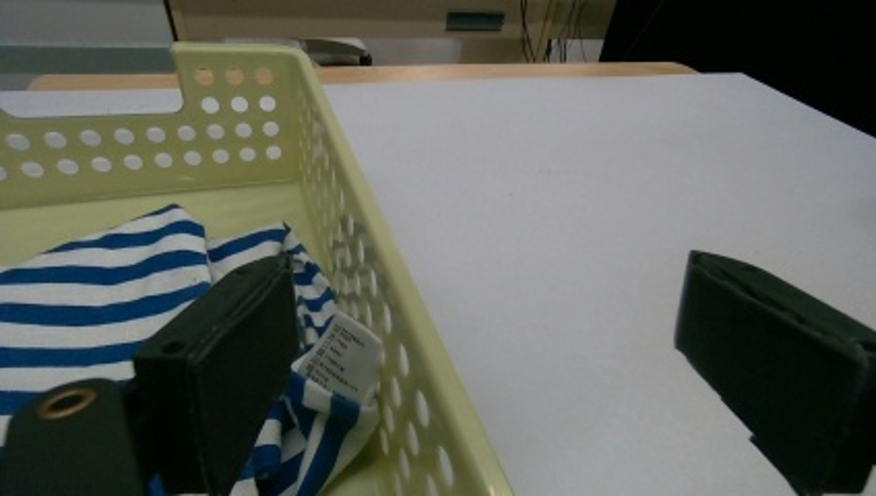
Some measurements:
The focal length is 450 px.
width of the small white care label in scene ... 1.0 inches
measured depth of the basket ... 7.0 inches
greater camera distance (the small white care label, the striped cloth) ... the striped cloth
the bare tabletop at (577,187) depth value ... 13.2 inches
